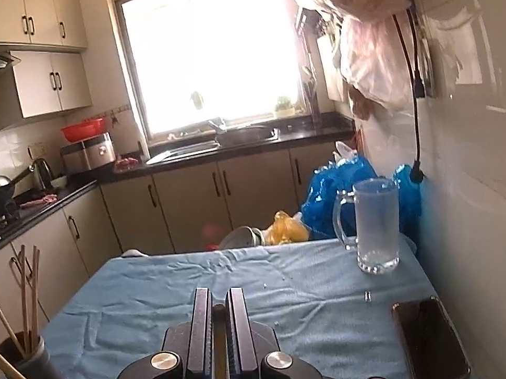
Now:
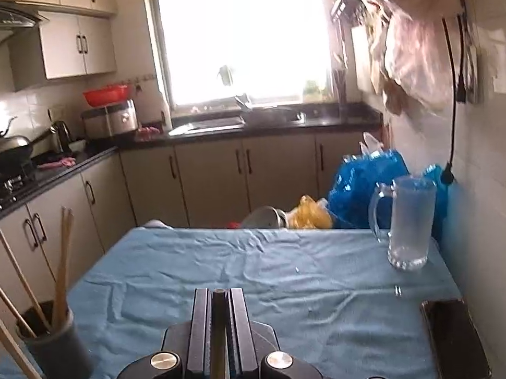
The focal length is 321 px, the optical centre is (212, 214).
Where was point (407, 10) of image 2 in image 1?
[353, 13]
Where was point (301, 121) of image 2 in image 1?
[275, 138]
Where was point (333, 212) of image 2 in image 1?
[308, 225]
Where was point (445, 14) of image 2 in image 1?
[394, 10]
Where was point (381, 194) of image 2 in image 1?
[342, 201]
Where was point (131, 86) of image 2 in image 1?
[107, 119]
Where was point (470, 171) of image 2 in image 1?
[438, 166]
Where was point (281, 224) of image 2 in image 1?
[257, 242]
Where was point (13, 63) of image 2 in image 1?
out of view
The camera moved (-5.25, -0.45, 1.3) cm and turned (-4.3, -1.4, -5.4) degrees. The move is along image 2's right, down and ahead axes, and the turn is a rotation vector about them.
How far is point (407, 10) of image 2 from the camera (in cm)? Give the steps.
In image 1: (353, 13)
Lens distortion: too large to triangulate
Estimated depth ≈ 45.2 cm
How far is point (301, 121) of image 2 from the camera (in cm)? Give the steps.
In image 1: (275, 138)
Lens distortion: too large to triangulate
Estimated depth ≈ 153.9 cm
